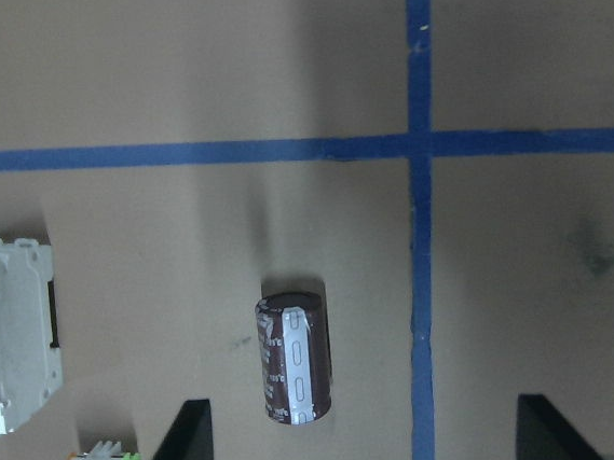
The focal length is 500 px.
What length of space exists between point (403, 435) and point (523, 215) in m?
0.120

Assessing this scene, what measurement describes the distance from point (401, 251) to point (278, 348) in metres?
0.070

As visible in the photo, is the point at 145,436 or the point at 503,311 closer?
the point at 503,311

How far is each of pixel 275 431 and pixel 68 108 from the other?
182mm

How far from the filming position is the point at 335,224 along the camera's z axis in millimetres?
226

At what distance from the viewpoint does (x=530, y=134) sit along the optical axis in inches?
8.23

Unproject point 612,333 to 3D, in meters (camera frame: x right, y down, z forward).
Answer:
(0.139, 0.047, 0.223)

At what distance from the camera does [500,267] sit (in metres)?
0.222

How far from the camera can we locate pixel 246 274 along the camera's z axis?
0.235 m

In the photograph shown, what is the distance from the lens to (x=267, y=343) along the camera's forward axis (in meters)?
0.210

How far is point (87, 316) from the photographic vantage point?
24.7 cm

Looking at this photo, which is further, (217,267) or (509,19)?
(217,267)

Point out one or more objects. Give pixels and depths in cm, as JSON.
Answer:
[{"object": "capacitor", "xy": [294, 358], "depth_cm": 20.8}]

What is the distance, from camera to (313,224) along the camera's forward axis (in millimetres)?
227

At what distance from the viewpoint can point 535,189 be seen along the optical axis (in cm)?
21.3

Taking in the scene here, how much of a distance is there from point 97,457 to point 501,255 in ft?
0.719

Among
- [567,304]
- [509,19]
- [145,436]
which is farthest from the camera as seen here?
[145,436]

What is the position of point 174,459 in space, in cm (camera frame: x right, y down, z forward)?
(-3.0, 5.2, 11.5)
